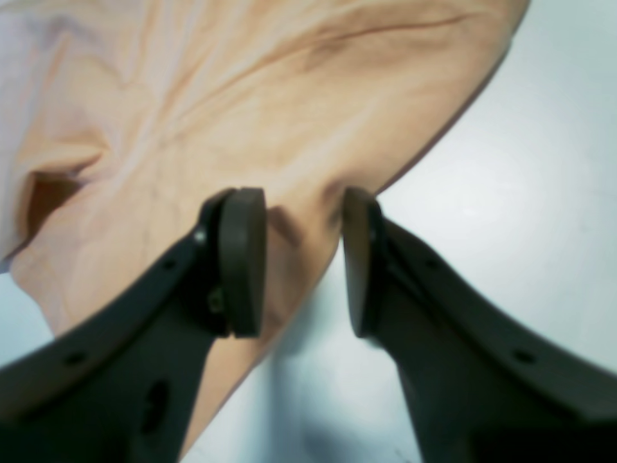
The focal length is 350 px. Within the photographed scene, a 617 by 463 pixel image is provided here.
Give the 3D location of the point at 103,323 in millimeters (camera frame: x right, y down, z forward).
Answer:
(-37, 17, 63)

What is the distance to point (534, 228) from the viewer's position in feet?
0.399

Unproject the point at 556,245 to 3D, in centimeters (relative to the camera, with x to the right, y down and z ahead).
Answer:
(8.3, 0.5, 11.9)

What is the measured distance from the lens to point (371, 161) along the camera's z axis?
13.7 centimetres

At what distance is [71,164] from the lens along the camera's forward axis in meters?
0.196

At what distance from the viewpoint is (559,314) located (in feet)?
0.387

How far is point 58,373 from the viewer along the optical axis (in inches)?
2.03

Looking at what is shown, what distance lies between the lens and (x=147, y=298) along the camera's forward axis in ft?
0.231

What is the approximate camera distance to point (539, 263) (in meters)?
0.121

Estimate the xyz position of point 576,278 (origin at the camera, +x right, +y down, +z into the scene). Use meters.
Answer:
(0.088, 0.015, 0.117)

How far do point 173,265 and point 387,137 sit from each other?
9.4cm

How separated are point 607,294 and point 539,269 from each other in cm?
2.0

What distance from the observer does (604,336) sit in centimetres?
11.3

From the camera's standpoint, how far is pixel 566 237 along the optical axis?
0.388 ft
